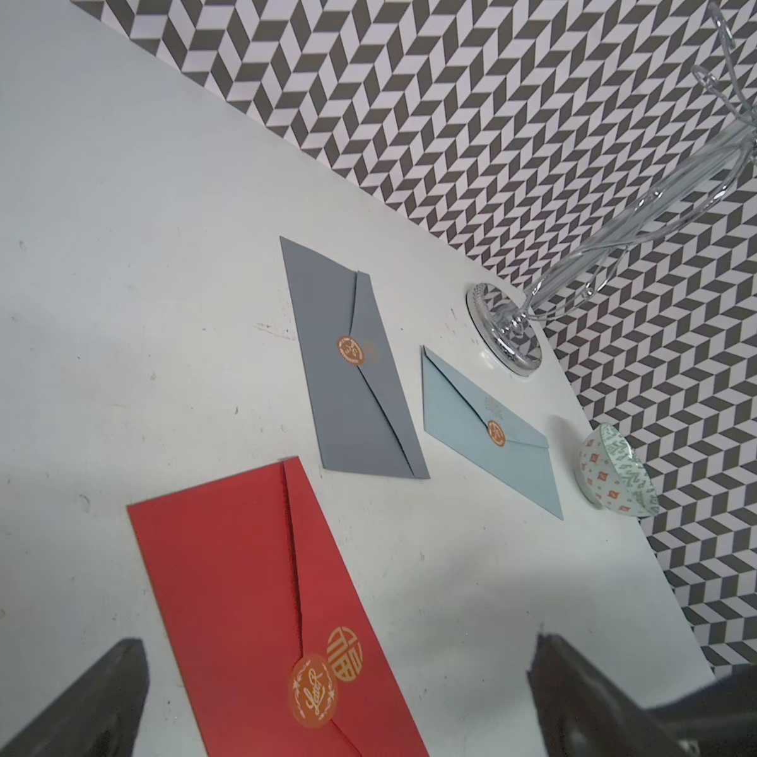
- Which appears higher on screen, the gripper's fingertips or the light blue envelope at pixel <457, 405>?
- the light blue envelope at pixel <457, 405>
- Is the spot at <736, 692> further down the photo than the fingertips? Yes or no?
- yes
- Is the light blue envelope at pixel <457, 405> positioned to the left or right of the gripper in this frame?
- right
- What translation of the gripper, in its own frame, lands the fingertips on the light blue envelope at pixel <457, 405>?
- right by 0.148 m, down by 0.116 m, forward by 0.344 m
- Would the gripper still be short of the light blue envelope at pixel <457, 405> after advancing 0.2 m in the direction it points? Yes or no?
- yes
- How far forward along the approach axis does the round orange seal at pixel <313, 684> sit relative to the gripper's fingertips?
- 0.077 m
